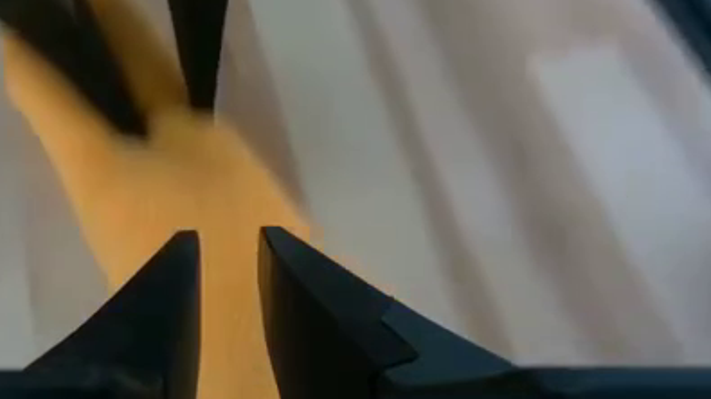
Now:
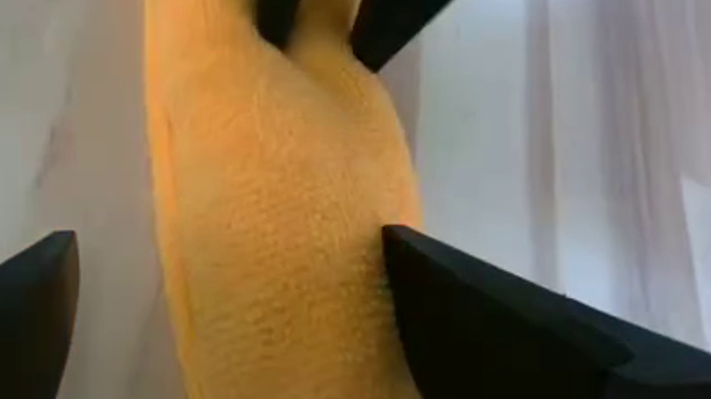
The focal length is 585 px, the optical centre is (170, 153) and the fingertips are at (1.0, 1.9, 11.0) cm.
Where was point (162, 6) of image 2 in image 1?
[56, 160]
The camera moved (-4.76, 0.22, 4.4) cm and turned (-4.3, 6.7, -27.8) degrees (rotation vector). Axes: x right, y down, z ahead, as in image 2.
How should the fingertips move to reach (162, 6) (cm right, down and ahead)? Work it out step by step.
Match in image 1: (56, 160)
Lens distortion: small
Corrected for the turn = (56, 160) rotated by (4.3, -6.7, 27.8) degrees = (6, 45)
Disparity in x = 6 - 162 = -156 px
Pixels from centre = 6 - 170 = -164 px
Depth = (focal length * move right - pixels from centre * move ahead) / disparity = (585 * (-4.76) - (-164) * 4.4) / (-156) = (-2784.6 - (-721.6)) / (-156) = -2063 / (-156) = 13.2 cm
Right of the camera = (x - centre x) * depth / focal length = (162 - 170) * 13.2 / 585 = -0.2 cm
Down from the camera = (y - centre y) * depth / focal length = (6 - 153) * 13.2 / 585 = -3.3 cm
Offset = (right, down, depth) - fingertips = (-0.2, -3.3, 13.2) - (1.0, 1.9, 11.0) = (-1.2, -5.2, 2.2) cm
Would closing now pinch that exact spot? no
